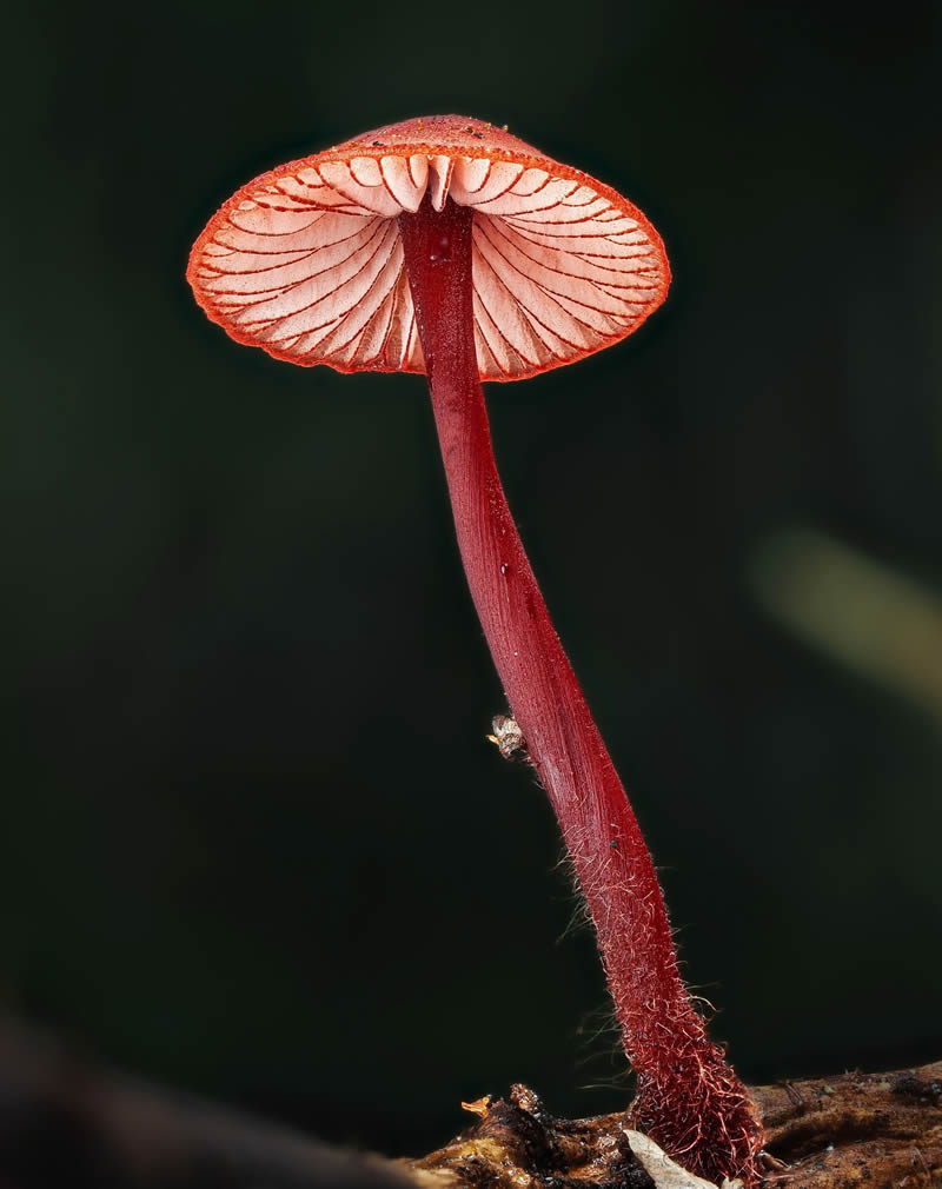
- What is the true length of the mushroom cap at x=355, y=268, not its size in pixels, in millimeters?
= 13
